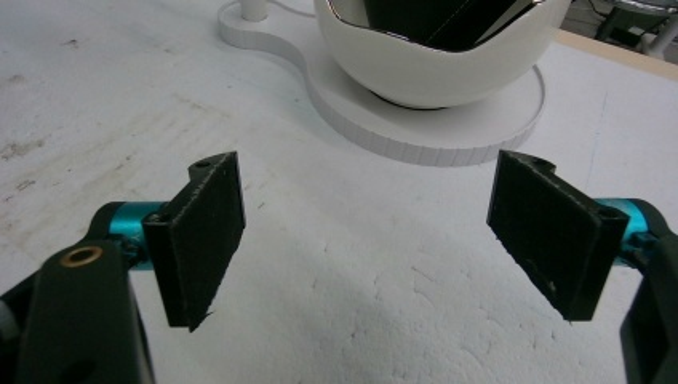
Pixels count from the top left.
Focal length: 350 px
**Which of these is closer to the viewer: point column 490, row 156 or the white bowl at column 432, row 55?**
the white bowl at column 432, row 55

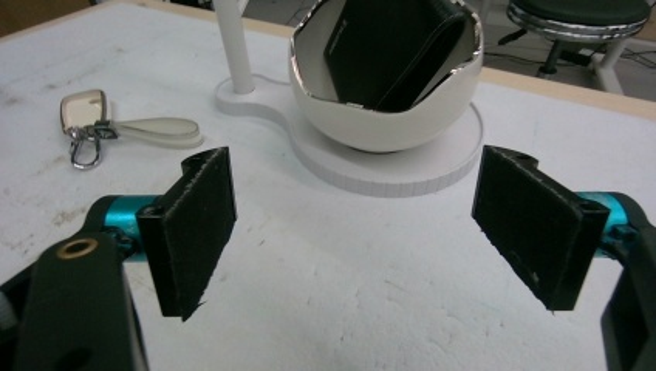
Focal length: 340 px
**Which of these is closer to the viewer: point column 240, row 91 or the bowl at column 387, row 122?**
the bowl at column 387, row 122

